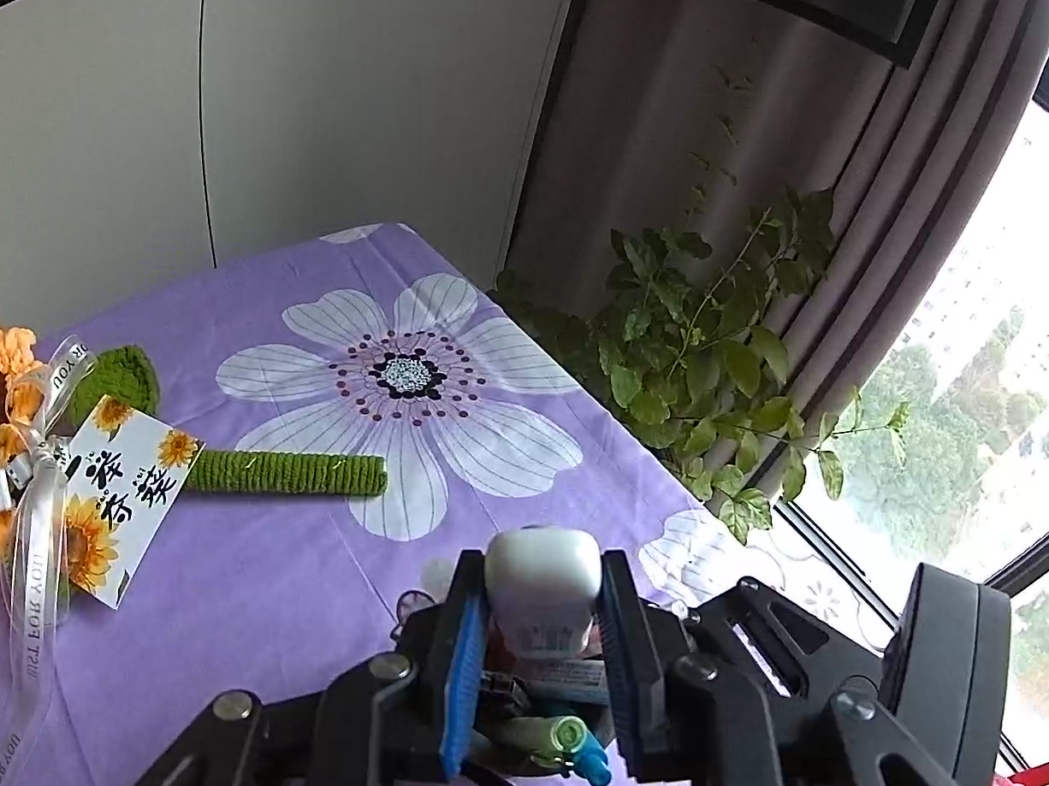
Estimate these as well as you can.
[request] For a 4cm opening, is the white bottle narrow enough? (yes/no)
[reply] yes
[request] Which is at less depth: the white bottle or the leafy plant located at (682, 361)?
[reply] the white bottle
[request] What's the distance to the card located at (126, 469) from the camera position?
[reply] 22cm
